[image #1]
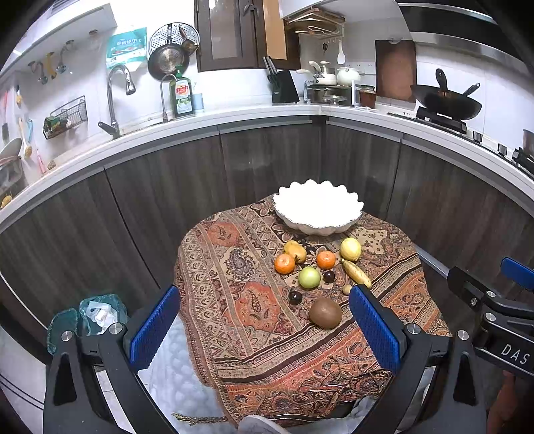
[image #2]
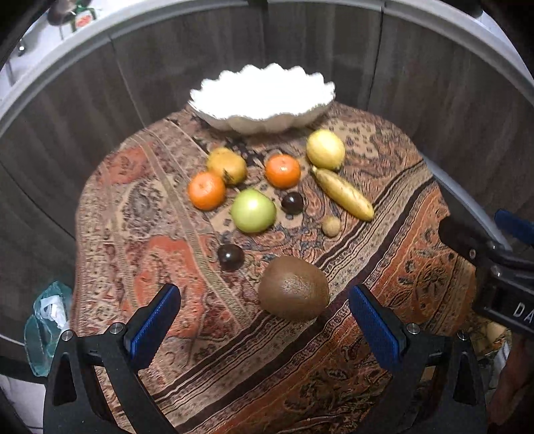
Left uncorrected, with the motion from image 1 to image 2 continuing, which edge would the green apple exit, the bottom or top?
top

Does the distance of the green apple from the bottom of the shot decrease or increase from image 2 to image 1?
decrease

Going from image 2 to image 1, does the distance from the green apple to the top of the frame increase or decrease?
increase

